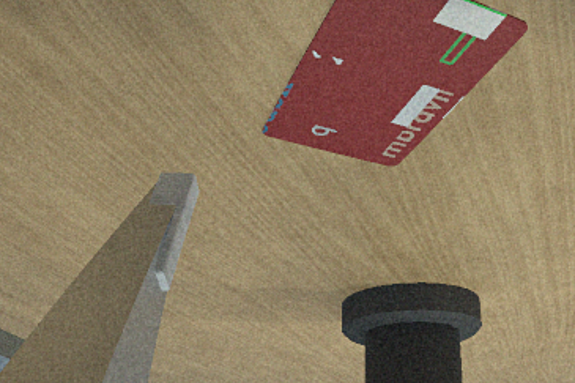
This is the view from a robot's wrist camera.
- What depth would a depth sensor at the camera report for the card @ (388, 65)? No need to be exact.
- about 7 inches
